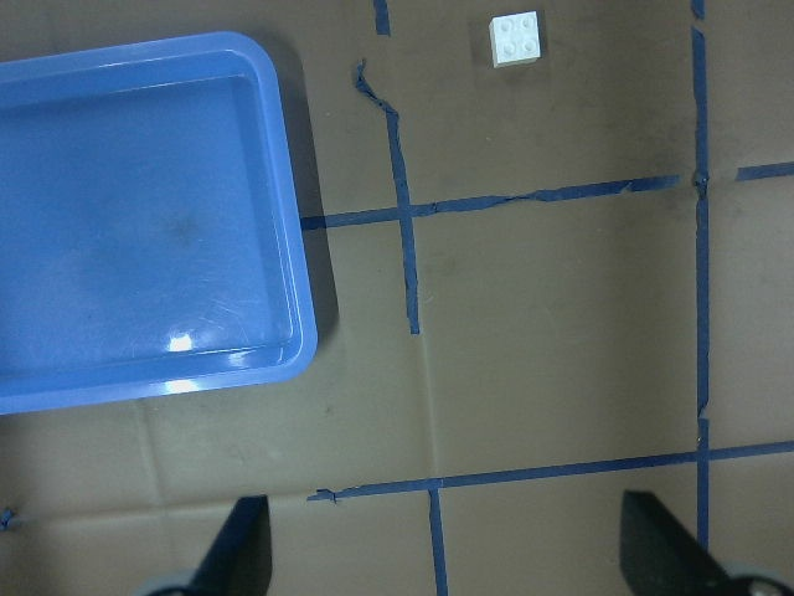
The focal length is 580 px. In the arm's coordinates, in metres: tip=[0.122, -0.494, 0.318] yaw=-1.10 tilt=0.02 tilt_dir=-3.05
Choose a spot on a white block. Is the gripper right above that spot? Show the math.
White block: pixel (514, 31)
Where the gripper would land: (418, 315)
Error right in the picture ≈ 0.074 m
Error up in the picture ≈ 0.213 m
Picture right, in the arm's axes = (cos(yaw), sin(yaw)) = (cos(-1.10), sin(-1.10)) = (0.454, -0.891)
Picture up, in the arm's axes = (-sin(yaw), cos(yaw)) = (0.891, 0.454)
Move = error right · picture right + error up · picture up = 0.074 · (0.454, -0.891) + 0.213 · (0.891, 0.454) = (0.223, 0.031) m
Target = tip + move = (0.122, -0.494) + (0.223, 0.031) = (0.345, -0.463) m
Distance to move = √(0.223² + 0.031²) = 0.225 m
Lined up (within 0.02 m)? 0.225 ≥ 0.02, so no
